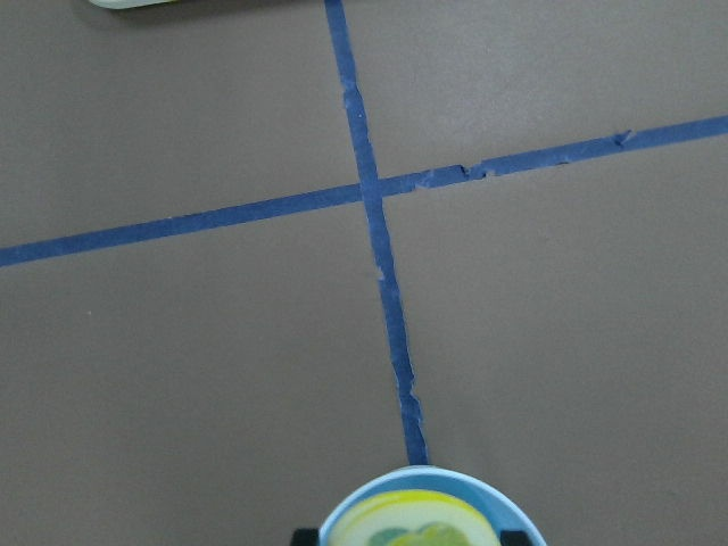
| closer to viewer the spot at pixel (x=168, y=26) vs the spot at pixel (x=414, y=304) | the spot at pixel (x=414, y=304) |
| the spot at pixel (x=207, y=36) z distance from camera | 295 millimetres |
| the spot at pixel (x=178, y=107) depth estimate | 287 millimetres |
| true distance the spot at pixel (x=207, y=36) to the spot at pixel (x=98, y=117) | 75 millimetres |
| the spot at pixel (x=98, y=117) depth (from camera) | 289 millimetres |
